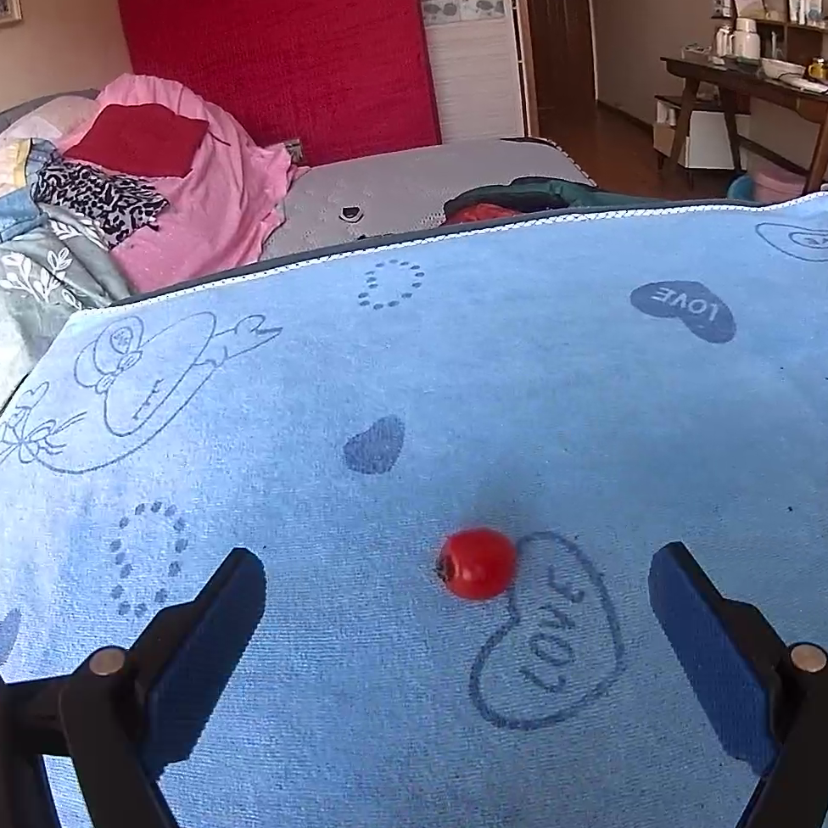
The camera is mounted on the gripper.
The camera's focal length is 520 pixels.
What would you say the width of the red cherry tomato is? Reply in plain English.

roughly 3.0 cm

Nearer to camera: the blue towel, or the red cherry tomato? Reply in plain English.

The red cherry tomato is nearer.

